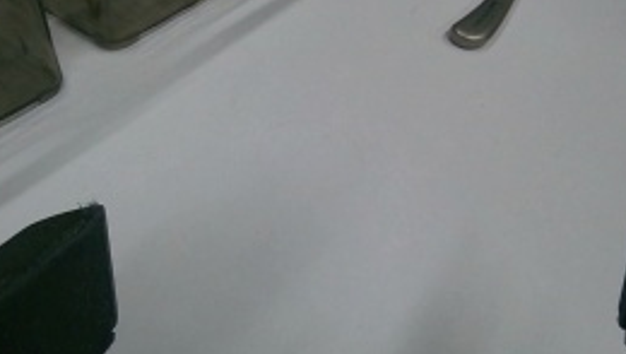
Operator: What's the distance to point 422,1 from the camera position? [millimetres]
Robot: 277 mm from the camera.
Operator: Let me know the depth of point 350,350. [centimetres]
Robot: Depth: 14.9 cm.
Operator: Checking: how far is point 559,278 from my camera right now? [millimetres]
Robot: Depth: 173 mm.
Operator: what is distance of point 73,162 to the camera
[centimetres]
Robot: Somewhere near 18.2 cm.
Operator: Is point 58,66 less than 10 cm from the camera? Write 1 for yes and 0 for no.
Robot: 0
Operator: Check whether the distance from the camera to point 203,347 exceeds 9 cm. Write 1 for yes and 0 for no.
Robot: 1
